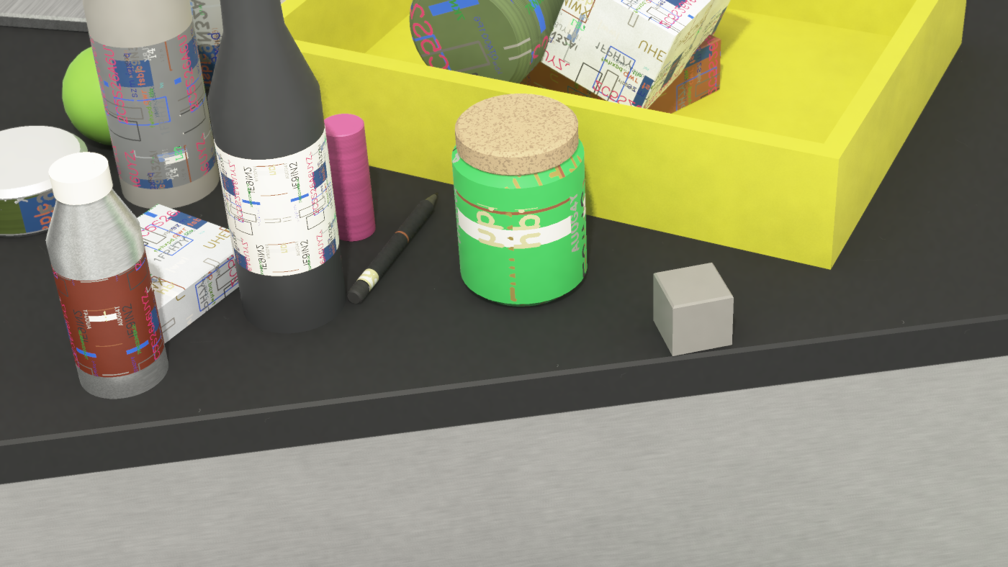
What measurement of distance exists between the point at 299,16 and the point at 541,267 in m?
0.296

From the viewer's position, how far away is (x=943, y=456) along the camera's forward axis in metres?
1.923

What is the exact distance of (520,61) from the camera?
1064mm

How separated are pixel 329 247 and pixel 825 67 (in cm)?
41.4

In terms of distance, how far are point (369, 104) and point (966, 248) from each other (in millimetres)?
377

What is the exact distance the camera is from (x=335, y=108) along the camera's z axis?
43.59 inches

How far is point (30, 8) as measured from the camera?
4.292 ft

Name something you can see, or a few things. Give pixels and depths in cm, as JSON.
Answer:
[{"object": "block", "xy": [693, 309], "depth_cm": 92.6}, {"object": "bottle", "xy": [104, 281], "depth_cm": 89.2}]

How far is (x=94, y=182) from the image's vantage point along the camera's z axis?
2.859 feet

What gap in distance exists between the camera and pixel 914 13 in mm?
1096

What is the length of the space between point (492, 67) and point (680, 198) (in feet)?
0.489

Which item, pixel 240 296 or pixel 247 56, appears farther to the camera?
pixel 240 296

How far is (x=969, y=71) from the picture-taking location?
118.3 cm

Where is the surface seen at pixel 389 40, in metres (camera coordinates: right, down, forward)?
(-0.083, -0.177, 1.256)

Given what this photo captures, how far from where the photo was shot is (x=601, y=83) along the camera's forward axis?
1.082 meters

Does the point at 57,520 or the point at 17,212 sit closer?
the point at 17,212

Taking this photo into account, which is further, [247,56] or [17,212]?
[17,212]

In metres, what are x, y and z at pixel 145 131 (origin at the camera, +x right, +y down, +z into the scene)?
(-0.219, -0.093, 1.058)
